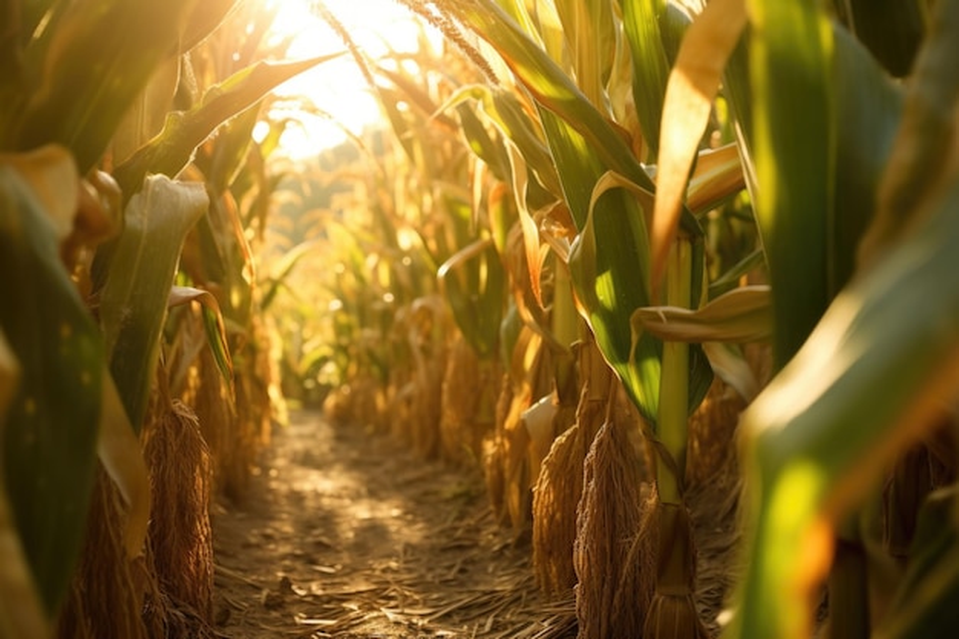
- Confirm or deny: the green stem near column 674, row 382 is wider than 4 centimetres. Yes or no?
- no
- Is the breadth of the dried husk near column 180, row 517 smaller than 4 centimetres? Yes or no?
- no
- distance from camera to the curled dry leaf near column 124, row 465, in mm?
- 1127 millimetres
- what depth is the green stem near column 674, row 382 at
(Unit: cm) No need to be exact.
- 141 centimetres
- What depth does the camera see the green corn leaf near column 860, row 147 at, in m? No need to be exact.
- 1.03 metres
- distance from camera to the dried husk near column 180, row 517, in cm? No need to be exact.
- 160 centimetres
